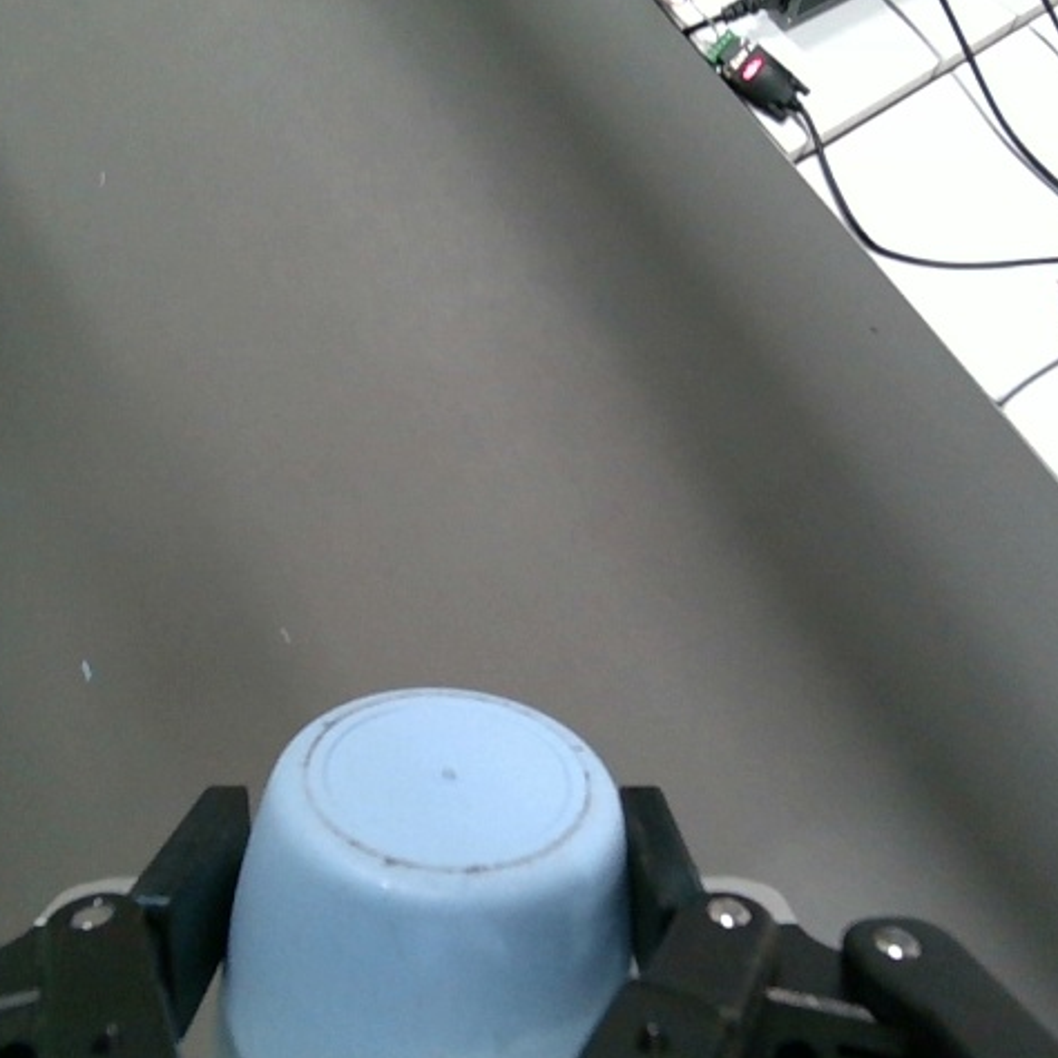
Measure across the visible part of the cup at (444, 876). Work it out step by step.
Real size: about 5.6 cm
Edge pixels: (242, 876), (626, 876)
Size in the image = 626 - 242 = 384 px
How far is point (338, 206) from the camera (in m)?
0.682
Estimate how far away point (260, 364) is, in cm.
65.6
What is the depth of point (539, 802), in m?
0.126
